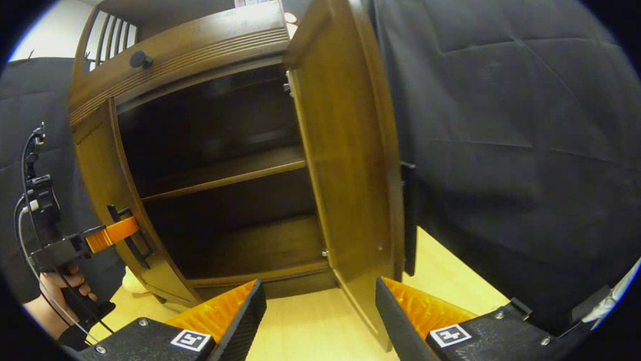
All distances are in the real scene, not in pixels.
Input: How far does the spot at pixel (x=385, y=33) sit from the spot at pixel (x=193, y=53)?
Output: 1042 millimeters
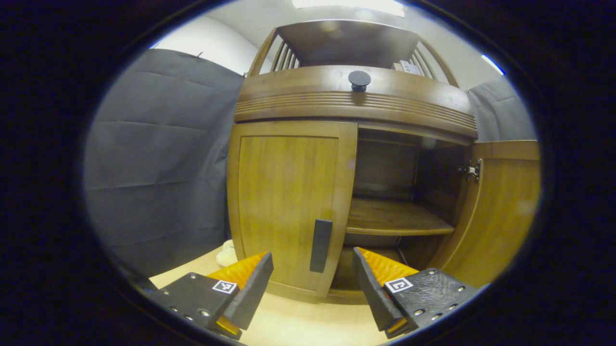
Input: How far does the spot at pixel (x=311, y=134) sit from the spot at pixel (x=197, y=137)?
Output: 903 millimeters
